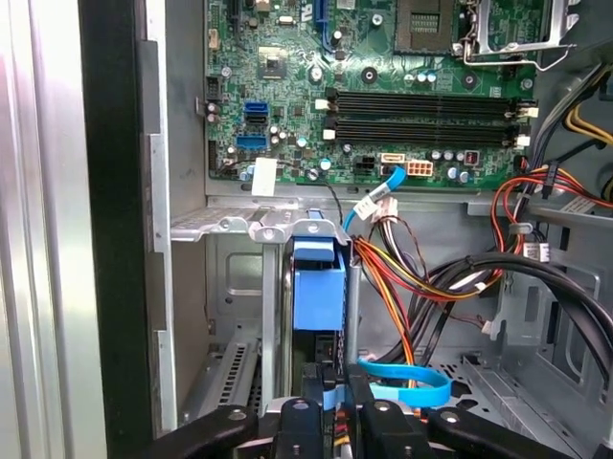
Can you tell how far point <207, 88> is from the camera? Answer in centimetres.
approximately 27.3 cm
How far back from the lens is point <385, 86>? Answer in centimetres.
approximately 27.9 cm
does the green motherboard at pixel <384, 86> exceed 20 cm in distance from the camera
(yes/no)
yes
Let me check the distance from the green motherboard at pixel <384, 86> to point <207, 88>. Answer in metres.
approximately 0.130 m
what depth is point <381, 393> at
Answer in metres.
approximately 0.150 m
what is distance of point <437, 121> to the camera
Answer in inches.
approximately 11.0 in
